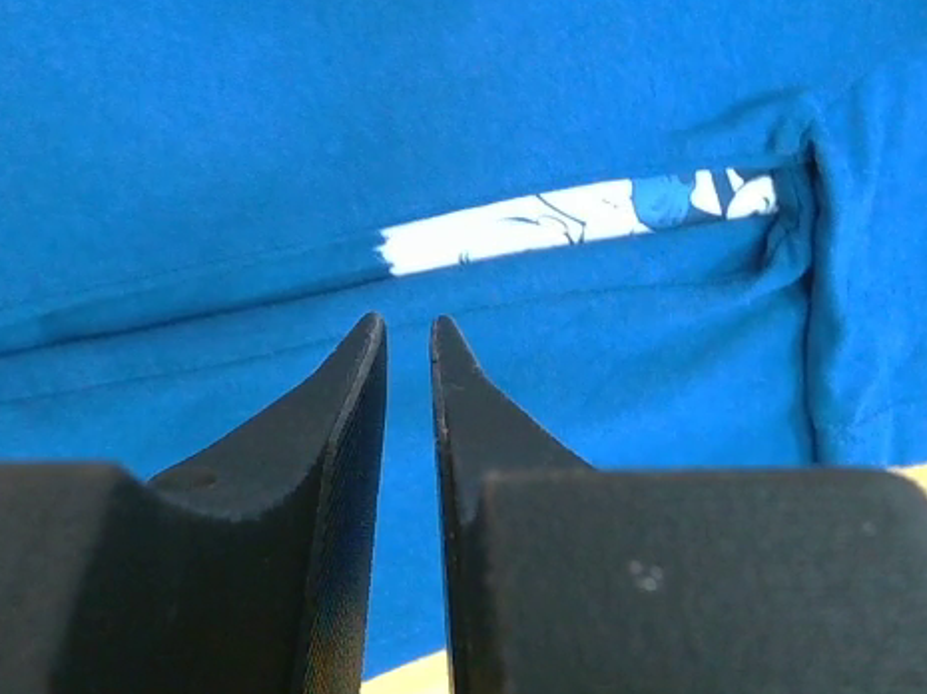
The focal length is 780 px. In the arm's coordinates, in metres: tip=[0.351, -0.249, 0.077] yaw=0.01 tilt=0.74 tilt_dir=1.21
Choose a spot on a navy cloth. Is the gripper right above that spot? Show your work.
Navy cloth: at (110, 146)
Spot straight below the gripper: (345, 267)
Offset right in the picture ~ -0.054 m
Offset up in the picture ~ 0.034 m
Picture right, in the arm's axes = (cos(yaw), sin(yaw)) = (cos(0.01), sin(0.01)) = (1.000, 0.010)
Picture up, in the arm's axes = (-sin(yaw), cos(yaw)) = (-0.010, 1.000)
Move = offset right * picture right + offset up * picture up = -0.054 * (1.000, 0.010) + 0.034 * (-0.010, 1.000) = (-0.054, 0.033) m
Target = tip + move = (0.351, -0.249) + (-0.054, 0.033) = (0.297, -0.216) m
Length of the move = sqrt((-0.054)**2 + 0.033**2) = 0.063 m
Lined up (within 0.02 m)? 0.063 >= 0.02, so no
